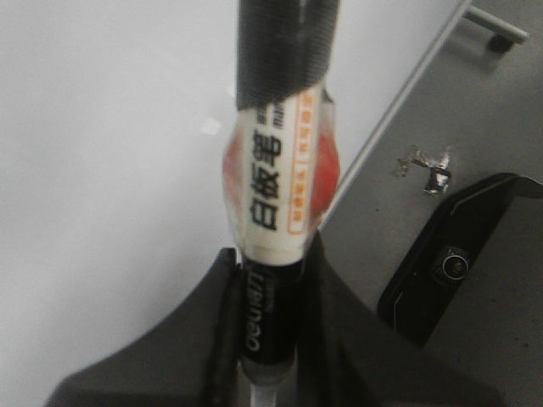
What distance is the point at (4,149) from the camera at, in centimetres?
It's 21.5 centimetres away.
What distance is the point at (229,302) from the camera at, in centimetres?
It's 9.1 centimetres away.
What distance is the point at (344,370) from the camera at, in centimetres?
It's 6.9 centimetres away.
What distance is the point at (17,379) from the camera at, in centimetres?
It's 26.6 centimetres away.
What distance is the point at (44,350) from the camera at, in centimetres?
It's 27.2 centimetres away.
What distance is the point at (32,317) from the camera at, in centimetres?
It's 25.9 centimetres away.
